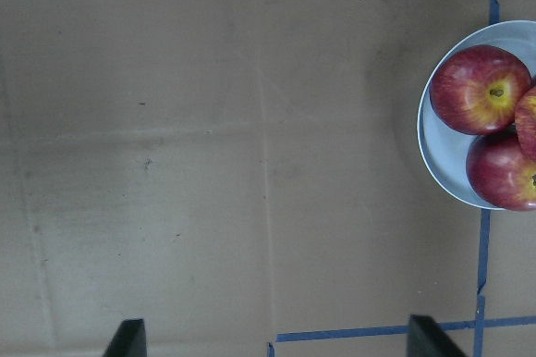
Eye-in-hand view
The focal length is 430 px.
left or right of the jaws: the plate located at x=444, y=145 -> right
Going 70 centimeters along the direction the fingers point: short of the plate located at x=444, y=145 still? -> no
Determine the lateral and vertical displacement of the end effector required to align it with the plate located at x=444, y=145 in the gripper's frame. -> right 19.3 centimeters, then up 6.0 centimeters
